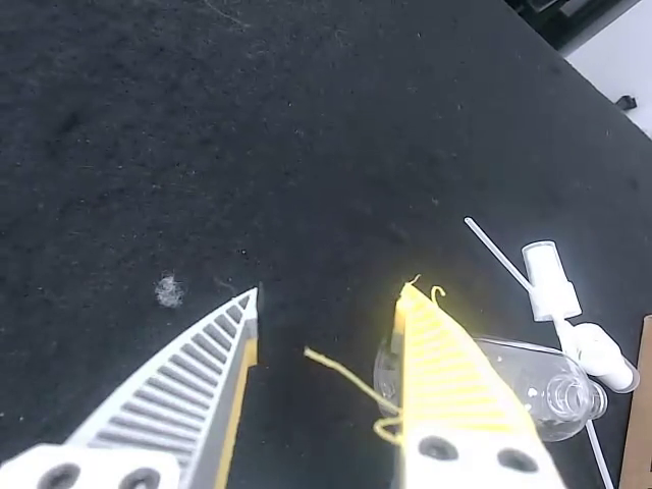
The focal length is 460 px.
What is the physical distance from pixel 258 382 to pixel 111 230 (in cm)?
8.2

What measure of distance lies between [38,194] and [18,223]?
0.013 m

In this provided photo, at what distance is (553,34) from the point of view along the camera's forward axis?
0.512 metres

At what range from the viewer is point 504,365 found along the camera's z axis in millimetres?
192

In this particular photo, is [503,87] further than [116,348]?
Yes

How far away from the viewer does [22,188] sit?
0.174 m

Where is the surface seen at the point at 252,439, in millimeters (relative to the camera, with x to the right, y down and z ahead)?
(-23, 76, 174)

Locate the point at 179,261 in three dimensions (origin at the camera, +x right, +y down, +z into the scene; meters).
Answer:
(-0.054, 0.010, 0.186)

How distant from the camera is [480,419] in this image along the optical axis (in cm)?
8.7

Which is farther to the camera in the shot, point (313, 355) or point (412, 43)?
point (412, 43)

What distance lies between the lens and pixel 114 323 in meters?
0.169

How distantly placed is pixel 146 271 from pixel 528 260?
202 mm

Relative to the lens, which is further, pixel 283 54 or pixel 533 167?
pixel 533 167

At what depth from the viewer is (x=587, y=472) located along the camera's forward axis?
23.4 centimetres

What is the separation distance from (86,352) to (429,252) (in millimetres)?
164

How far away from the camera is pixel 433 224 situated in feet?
0.818

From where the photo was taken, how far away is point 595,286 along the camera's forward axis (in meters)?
0.287

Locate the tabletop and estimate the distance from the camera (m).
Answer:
(204, 122), 0.213 m
